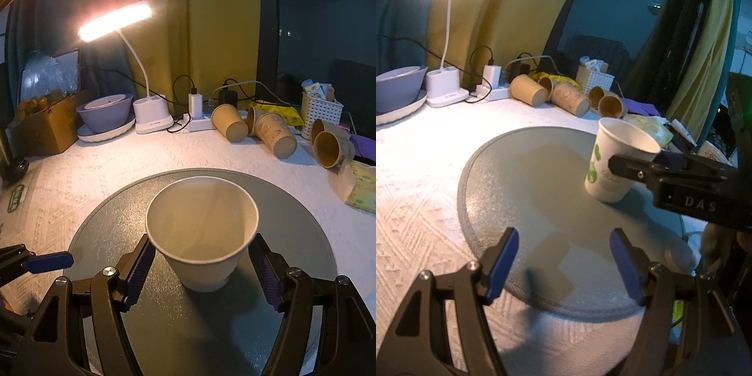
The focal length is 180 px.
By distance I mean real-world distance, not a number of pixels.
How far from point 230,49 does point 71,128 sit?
0.471 metres

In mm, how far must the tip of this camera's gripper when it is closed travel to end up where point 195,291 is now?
56

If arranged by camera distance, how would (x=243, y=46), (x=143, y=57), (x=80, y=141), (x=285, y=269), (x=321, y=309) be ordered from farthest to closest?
(x=80, y=141)
(x=143, y=57)
(x=243, y=46)
(x=321, y=309)
(x=285, y=269)

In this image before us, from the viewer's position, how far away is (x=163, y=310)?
0.418 feet

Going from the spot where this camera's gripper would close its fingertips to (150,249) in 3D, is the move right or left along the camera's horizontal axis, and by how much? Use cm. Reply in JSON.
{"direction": "left", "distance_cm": 3.5}

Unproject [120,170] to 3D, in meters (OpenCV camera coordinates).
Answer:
(-0.122, -0.031, 0.306)

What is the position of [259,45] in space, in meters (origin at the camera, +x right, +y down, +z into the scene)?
(0.171, -0.365, 0.316)

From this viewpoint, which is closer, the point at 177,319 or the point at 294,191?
the point at 177,319

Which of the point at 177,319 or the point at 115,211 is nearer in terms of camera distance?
the point at 177,319

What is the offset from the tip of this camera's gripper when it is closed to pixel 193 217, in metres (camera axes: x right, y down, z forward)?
(-0.007, -0.014, 0.012)

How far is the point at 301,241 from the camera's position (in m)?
0.165

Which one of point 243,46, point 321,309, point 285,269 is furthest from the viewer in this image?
point 243,46

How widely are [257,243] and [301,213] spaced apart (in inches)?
5.82

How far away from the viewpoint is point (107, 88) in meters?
0.469

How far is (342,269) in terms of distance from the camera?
0.124 m

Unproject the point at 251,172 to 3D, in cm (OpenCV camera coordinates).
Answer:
(10.3, -2.5, 27.8)

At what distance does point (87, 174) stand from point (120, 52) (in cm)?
35.0

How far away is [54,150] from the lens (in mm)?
375

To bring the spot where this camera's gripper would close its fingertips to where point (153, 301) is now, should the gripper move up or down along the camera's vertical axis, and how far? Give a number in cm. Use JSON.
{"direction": "down", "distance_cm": 6.3}

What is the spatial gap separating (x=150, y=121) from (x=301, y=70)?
1.661 ft

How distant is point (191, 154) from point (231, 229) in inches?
8.97

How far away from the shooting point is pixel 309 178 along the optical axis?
253 millimetres

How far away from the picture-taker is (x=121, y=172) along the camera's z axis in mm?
303

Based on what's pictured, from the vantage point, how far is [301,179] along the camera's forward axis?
0.829ft

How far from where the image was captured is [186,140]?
1.260 ft

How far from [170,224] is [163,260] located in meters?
0.060

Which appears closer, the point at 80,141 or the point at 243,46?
the point at 243,46
